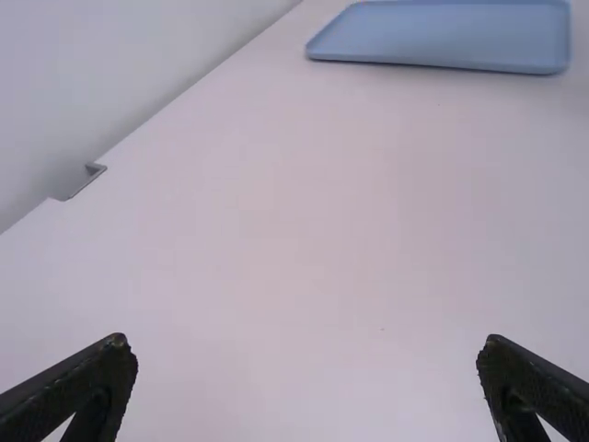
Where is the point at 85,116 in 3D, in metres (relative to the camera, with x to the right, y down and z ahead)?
(-0.278, -0.138, 0.455)

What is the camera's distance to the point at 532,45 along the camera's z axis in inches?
20.18

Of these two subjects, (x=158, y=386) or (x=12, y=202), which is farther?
(x=12, y=202)

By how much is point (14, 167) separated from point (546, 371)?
50.1 centimetres

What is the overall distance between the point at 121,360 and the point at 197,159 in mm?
361

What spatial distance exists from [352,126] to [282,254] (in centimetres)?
20.2

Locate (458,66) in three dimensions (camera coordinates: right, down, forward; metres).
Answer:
(0.216, -0.217, 0.492)

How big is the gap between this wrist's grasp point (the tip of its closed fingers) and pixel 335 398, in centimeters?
14.7

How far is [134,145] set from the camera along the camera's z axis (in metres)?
0.466

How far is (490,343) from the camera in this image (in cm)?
9.1

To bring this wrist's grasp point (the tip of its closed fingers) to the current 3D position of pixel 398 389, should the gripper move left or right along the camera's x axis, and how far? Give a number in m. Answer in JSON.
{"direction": "right", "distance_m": 0.058}

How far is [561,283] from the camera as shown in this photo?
25.5cm

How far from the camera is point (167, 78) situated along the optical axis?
55.7 cm

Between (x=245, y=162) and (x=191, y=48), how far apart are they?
0.308m

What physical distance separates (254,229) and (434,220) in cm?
16.0

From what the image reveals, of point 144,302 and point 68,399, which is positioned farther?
point 144,302

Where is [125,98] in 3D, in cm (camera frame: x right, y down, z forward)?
(-24.8, -17.7, 50.0)

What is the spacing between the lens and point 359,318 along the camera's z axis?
25.6 centimetres

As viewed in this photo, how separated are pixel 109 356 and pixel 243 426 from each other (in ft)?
0.530

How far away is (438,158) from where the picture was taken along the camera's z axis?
36.7cm

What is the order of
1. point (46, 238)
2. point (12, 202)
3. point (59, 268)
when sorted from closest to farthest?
point (59, 268)
point (46, 238)
point (12, 202)

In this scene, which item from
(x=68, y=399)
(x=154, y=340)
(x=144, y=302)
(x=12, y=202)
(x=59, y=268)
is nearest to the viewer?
(x=68, y=399)

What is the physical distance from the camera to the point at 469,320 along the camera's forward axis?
0.244 meters

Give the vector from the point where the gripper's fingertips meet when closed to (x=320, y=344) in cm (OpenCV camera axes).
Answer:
(1.2, 4.8, 15.1)

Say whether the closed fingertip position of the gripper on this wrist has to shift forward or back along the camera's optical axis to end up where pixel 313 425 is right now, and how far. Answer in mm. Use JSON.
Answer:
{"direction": "forward", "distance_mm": 117}

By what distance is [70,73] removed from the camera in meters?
0.427

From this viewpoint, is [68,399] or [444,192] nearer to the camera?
[68,399]
